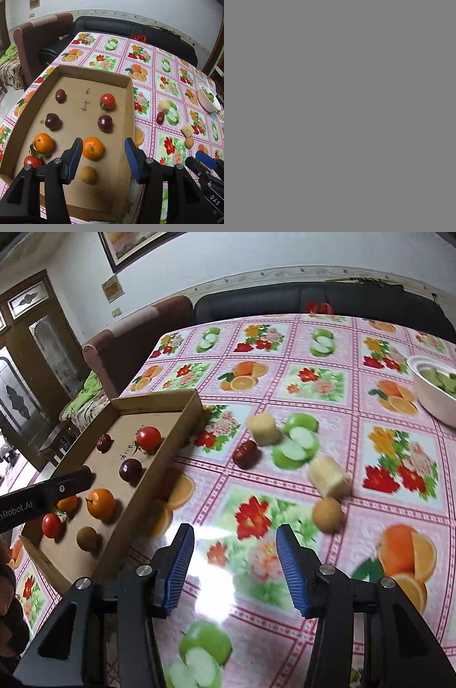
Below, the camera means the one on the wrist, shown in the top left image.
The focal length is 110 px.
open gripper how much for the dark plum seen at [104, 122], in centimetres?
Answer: About 2.8 centimetres, judging by the image.
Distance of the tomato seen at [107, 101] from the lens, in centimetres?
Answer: It's about 21.2 centimetres away.
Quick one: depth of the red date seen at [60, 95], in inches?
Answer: The camera is 8.6 inches from the red date seen at [60, 95].
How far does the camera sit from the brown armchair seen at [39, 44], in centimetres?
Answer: It's 89.6 centimetres away.
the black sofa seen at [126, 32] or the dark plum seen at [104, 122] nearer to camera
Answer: The dark plum, I think.
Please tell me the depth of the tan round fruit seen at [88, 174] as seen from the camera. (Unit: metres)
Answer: Depth: 0.135 metres.
